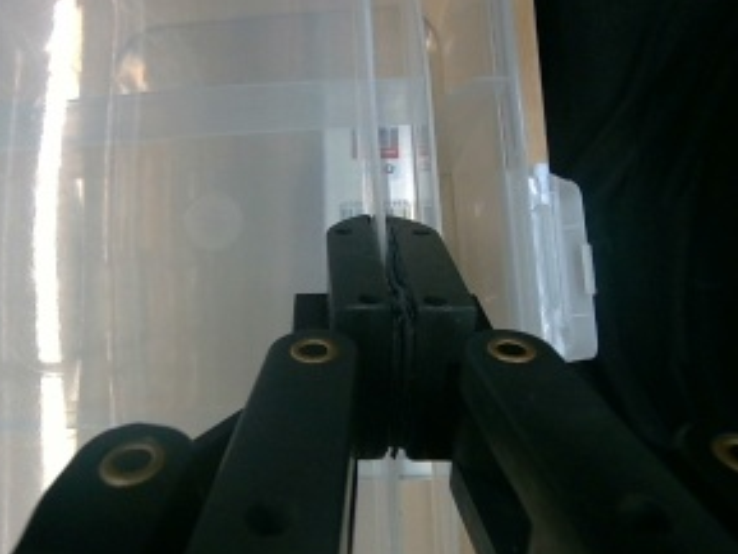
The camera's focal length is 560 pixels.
Looking through the camera, the spot at pixel (x=19, y=174) is about twenty-four centimetres away.
Along the camera's viewing axis, the spot at pixel (x=466, y=412) is eight centimetres out.
The spot at pixel (x=466, y=412) lies at a distance from the spot at pixel (x=19, y=174) of about twenty-four centimetres.
Taking the spot at pixel (x=550, y=396) as the reference, the spot at pixel (x=54, y=111) is farther away by seventeen centimetres.
As for the spot at pixel (x=721, y=414) and the spot at pixel (x=555, y=37), the farther away is the spot at pixel (x=555, y=37).
The range from the camera to the spot at pixel (x=716, y=351) is twenty-nine centimetres.
As the crow flies, the spot at pixel (x=716, y=351) to the spot at pixel (x=555, y=37) is twenty-one centimetres.
